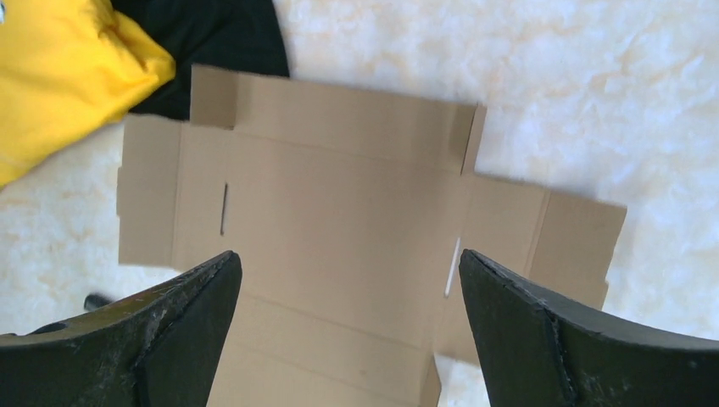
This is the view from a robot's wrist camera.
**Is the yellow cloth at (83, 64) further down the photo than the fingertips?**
no

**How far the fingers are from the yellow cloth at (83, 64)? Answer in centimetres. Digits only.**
43.4

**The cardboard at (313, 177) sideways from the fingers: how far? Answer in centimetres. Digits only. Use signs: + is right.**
-4.4

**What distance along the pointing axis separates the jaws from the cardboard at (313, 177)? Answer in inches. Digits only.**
7.5

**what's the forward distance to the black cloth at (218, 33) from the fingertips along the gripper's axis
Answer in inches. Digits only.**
12.3

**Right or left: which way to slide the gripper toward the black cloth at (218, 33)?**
left

